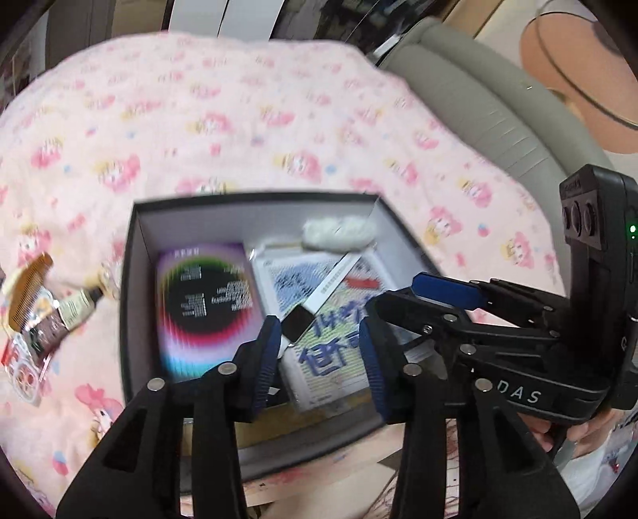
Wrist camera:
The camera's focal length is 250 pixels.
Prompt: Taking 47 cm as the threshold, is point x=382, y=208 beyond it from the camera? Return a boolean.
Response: False

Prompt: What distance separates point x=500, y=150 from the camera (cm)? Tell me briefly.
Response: 61.8 cm from the camera.

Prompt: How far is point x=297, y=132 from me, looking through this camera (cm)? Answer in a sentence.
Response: I'd say 48.5 cm.

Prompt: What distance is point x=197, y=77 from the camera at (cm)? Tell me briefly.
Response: About 47.5 cm.

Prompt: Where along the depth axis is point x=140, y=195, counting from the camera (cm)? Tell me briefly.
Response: About 28.3 cm from the camera.

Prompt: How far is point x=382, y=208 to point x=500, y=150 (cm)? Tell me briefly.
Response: 71.5 cm or so.

